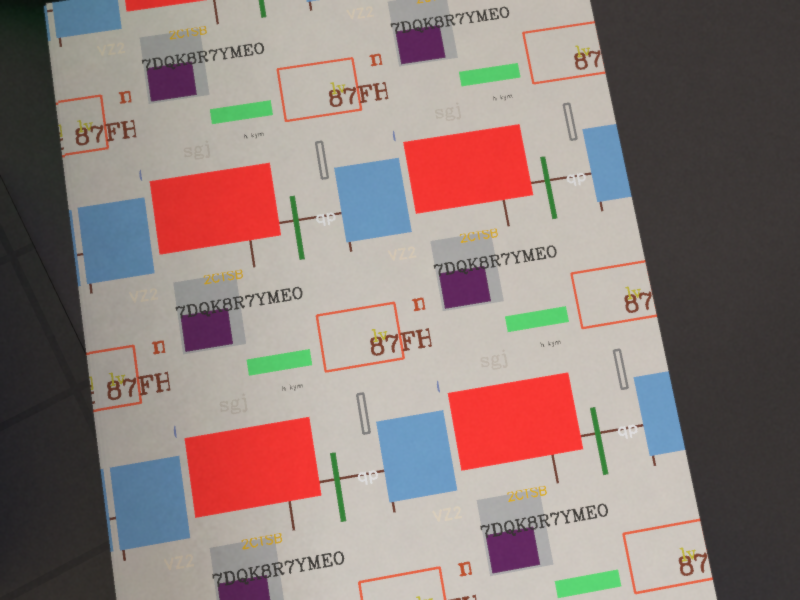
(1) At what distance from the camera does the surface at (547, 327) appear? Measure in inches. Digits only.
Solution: 8.7
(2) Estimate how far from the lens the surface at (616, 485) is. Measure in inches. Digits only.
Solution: 8.5
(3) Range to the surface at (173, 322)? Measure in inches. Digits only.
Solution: 8.6
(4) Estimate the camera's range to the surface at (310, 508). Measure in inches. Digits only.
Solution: 8.4
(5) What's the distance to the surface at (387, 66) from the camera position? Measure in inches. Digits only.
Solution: 9.0
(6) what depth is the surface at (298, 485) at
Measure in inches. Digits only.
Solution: 8.4
